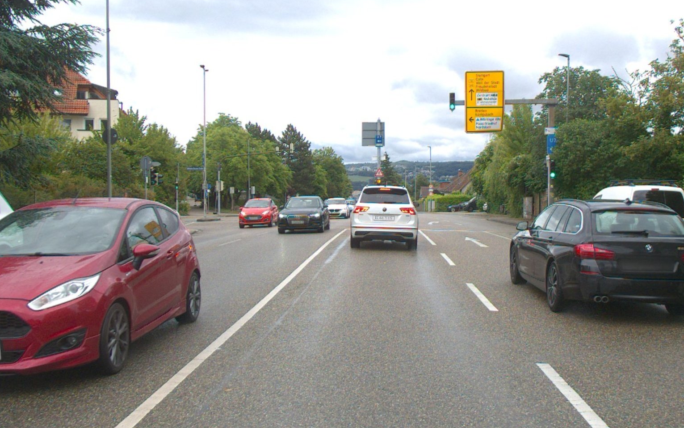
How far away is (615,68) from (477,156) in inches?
1677

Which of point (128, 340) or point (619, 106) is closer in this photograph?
point (128, 340)

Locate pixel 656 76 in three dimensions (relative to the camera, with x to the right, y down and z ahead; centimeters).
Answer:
(1458, -604, 3275)

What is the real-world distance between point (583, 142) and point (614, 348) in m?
28.2

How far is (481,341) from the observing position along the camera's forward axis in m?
7.62

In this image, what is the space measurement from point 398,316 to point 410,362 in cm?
244

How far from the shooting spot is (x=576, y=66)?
1542 inches

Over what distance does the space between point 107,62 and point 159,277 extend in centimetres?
2125

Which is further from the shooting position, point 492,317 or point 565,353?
point 492,317

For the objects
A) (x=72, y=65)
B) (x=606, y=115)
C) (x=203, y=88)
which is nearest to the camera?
(x=72, y=65)

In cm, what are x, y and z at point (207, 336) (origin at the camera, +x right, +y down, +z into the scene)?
(-147, 127, 797)

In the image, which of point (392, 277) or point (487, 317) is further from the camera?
point (392, 277)

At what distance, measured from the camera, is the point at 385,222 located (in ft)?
61.3

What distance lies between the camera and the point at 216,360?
6.66m

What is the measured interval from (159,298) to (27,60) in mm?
16648

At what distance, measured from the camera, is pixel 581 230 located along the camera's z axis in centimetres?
897

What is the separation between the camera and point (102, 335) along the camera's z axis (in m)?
6.25

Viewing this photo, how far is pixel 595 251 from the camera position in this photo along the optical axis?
8.49m

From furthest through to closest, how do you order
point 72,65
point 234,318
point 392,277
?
point 72,65
point 392,277
point 234,318

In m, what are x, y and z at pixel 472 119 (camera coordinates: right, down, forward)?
(6.65, -4.56, 36.31)

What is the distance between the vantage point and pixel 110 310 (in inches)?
250

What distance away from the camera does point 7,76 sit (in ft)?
67.7

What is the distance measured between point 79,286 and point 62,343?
0.48 metres
